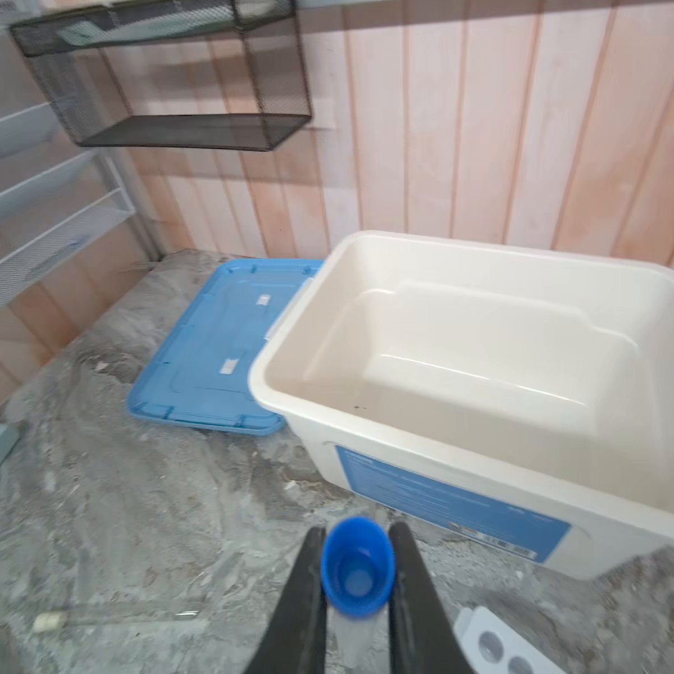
- Should a gripper that must stay clear of the blue cap at (356, 555) avoid moving right from the blue lid at (188, 389), as seen by the camera?
- Yes.
- If a vertical crop line were drawn between the blue lid at (188, 389) and the blue cap at (356, 555), which side, left or right, should you keep to retain the blue lid at (188, 389)?
- Left.
- Suppose a depth sensor read the blue cap at (356, 555) as exactly as far away as the blue lid at (188, 389), and the reading for the blue lid at (188, 389) was accurate. Was the reading for the blue cap at (356, 555) too low or too high?
- Too high.
- Suppose scene points in front of the lens get negative z values. Which object's z is the maximum of the two, the blue lid at (188, 389) or the blue cap at (356, 555)?
- The blue cap.
